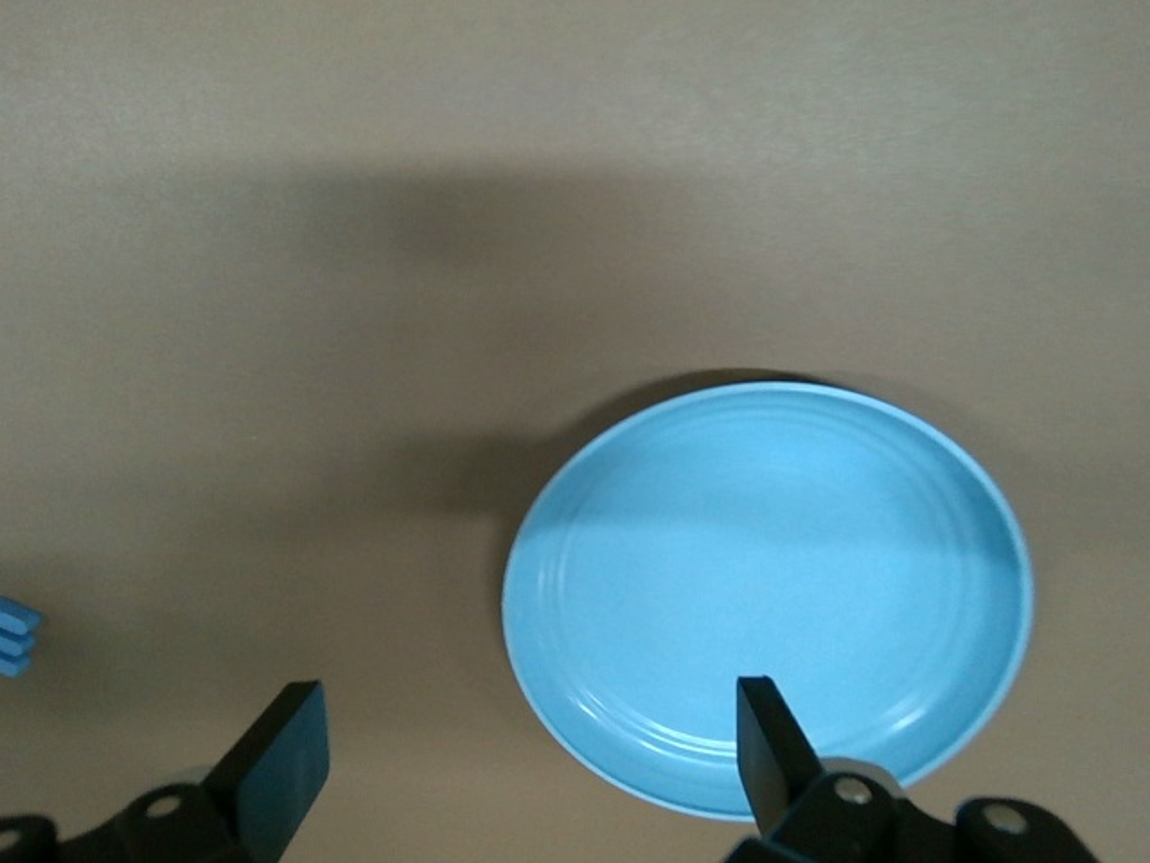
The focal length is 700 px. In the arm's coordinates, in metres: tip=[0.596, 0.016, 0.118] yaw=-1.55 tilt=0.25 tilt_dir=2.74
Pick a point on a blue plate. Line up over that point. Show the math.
Blue plate: at (800, 534)
Where the gripper would land: (577, 498)
Gap right in the image ≈ 0.087 m
Gap up in the image ≈ -0.017 m
Image right, in the arm's axes = (cos(yaw), sin(yaw)) = (cos(-1.55), sin(-1.55)) = (0.021, -1.000)
Image up, in the arm's axes = (-sin(yaw), cos(yaw)) = (1.000, 0.021)
Move = gap right * image right + gap up * image up = 0.087 * (0.021, -1.000) + (-0.017) * (1.000, 0.021) = (-0.015, -0.087) m
Target = tip + move = (0.596, 0.016) + (-0.015, -0.087) = (0.581, -0.071) m
Length of the move = sqrt((-0.015)^2 + (-0.087)^2) = 0.088 m
Lined up already (within 0.02 m)? 0.088 >= 0.02, so no
